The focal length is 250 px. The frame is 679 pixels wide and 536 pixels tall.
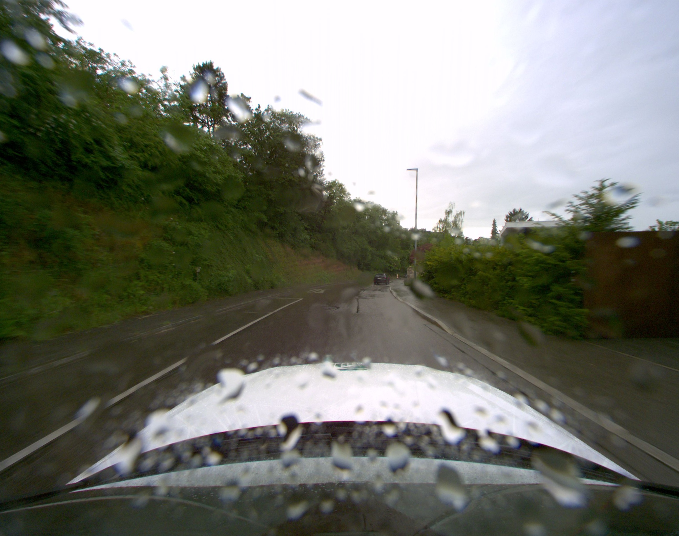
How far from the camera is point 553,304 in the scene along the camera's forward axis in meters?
5.46

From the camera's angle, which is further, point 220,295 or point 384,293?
point 384,293

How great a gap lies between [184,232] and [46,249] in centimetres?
437

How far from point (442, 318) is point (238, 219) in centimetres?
1527

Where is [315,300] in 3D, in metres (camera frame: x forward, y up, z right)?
(12.85, -1.67, -1.45)

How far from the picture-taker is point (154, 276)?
8564mm

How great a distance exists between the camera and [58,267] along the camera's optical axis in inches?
248

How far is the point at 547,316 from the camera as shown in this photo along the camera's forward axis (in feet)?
17.6

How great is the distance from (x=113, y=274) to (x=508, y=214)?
2824 inches

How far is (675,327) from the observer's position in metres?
4.54

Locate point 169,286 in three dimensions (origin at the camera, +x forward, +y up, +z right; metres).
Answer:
(9.36, -0.73, -6.45)

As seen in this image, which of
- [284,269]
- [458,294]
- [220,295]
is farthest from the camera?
[284,269]

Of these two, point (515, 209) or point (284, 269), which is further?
point (515, 209)

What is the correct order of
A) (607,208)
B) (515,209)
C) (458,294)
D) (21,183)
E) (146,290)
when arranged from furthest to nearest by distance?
(515,209), (458,294), (146,290), (21,183), (607,208)

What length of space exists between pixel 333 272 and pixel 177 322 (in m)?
31.6

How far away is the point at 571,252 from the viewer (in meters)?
5.24

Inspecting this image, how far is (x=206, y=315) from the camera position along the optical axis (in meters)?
8.25

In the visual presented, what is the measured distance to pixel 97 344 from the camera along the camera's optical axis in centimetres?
488

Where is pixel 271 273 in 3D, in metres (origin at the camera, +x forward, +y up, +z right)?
(19.83, -0.53, -5.65)

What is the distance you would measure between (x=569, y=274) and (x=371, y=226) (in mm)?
51242

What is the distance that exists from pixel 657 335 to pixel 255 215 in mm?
20747

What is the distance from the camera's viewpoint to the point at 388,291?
18.7m

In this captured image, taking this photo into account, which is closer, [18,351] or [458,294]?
[18,351]
